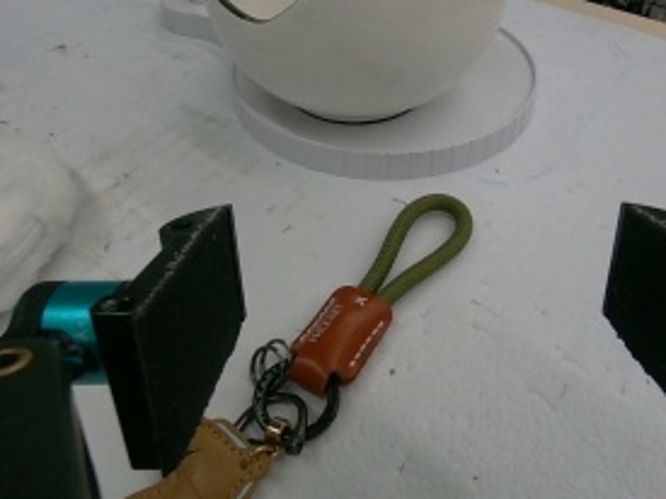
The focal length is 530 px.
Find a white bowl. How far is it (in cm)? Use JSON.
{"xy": [354, 44], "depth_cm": 19.6}
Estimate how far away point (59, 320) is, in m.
0.08
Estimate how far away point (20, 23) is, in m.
0.35
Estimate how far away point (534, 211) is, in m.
0.23
